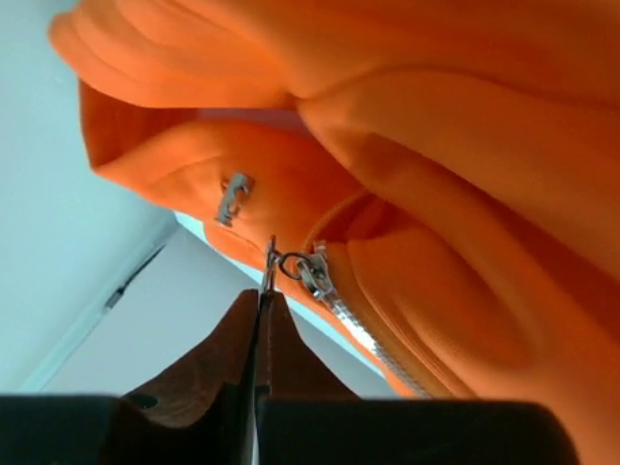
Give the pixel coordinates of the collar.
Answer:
(176,46)

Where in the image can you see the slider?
(313, 273)

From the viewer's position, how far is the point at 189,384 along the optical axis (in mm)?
81

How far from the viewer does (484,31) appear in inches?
6.11

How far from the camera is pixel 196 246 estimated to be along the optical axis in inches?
31.73

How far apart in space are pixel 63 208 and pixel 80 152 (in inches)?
2.74

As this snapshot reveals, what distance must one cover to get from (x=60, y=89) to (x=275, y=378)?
15.27 inches

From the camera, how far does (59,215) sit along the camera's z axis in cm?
52.1

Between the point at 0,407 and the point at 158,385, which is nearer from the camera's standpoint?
the point at 0,407

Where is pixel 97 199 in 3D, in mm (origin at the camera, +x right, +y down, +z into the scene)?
(-232, -36, 570)

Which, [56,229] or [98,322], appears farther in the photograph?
[98,322]

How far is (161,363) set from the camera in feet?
2.478

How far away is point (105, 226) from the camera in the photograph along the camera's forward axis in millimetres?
638

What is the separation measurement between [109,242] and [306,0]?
1.885ft

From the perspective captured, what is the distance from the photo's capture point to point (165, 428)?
0.042m

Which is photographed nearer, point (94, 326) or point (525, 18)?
point (525, 18)

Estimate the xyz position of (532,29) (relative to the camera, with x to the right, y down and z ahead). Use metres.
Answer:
(0.061, -0.056, 0.148)

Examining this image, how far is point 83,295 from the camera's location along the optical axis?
717 millimetres

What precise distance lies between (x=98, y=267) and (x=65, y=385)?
184mm
